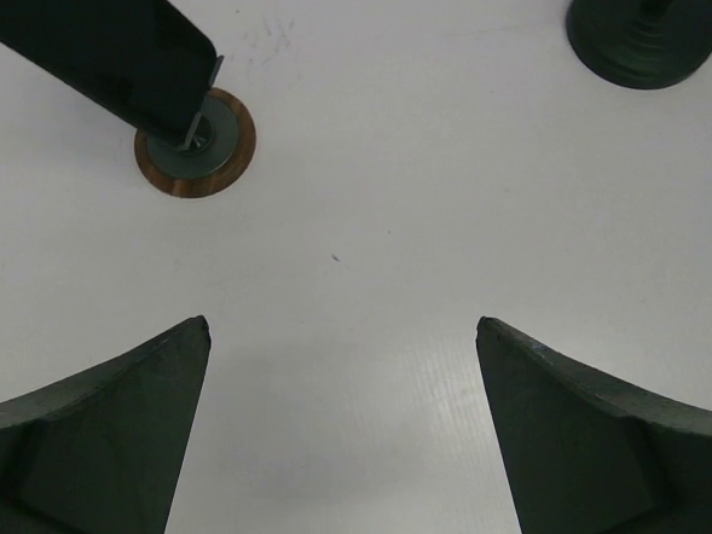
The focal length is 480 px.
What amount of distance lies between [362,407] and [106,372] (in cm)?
23.4

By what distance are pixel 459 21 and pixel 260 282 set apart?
26.8cm

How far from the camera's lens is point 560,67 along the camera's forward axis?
0.378 m

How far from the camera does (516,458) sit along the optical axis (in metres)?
0.116

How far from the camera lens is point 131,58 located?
261 mm

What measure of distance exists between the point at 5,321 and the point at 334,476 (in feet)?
0.847

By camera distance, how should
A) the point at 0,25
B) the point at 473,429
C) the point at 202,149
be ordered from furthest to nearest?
the point at 202,149
the point at 473,429
the point at 0,25

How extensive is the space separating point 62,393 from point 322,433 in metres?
0.241

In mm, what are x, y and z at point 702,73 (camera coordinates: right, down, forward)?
(272, -152, 374)

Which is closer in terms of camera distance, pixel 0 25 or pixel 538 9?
pixel 0 25

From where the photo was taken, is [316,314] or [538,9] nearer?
[316,314]

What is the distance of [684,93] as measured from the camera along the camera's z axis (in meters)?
0.370

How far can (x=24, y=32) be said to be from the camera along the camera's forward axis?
222mm

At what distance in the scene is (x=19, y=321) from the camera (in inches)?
13.06

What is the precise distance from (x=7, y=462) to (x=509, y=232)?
326mm

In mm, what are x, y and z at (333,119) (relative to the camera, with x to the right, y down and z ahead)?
(-18, -115, 369)

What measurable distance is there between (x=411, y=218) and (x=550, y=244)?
0.101 m

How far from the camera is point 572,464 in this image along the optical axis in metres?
0.086

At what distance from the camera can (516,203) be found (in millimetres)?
348

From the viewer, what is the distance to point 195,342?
135 mm

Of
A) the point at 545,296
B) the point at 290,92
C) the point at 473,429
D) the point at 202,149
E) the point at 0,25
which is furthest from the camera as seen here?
the point at 290,92

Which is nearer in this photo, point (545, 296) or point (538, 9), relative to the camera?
point (545, 296)

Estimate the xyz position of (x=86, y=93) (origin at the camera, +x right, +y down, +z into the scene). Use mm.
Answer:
(-143, -92, 248)
